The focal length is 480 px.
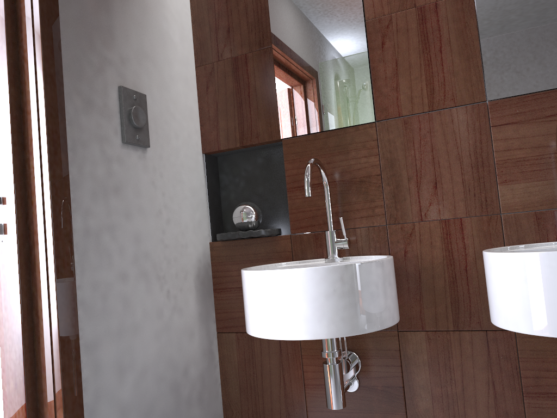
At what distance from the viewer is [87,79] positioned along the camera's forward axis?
1.26 meters

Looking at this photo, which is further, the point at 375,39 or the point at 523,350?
the point at 375,39

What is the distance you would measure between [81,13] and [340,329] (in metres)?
1.04

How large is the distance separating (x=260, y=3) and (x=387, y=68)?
514mm

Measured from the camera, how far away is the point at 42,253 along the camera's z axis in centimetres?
111

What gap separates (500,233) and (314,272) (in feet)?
1.88

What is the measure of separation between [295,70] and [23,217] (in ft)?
3.05

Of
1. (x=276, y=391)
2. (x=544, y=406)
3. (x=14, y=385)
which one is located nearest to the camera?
(x=14, y=385)

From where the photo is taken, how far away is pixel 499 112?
134 centimetres

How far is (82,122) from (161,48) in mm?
479

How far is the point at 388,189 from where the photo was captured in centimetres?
146

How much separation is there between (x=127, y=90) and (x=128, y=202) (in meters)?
0.32

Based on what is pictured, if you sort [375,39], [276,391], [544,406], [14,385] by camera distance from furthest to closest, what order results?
[276,391] > [375,39] > [544,406] > [14,385]

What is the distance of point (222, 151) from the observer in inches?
68.1

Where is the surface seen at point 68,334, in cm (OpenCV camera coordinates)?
(-48, 29, 112)

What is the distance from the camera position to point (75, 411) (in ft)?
3.64

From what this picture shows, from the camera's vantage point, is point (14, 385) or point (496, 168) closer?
point (14, 385)

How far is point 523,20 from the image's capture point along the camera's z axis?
132 cm

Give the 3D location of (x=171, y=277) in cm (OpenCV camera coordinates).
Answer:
(-33, 21, 149)

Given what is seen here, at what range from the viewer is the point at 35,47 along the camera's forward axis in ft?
3.75

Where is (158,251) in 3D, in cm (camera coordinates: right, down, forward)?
(-36, 13, 145)

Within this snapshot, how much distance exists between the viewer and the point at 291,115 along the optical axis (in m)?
1.59

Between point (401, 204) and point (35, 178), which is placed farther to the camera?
point (401, 204)
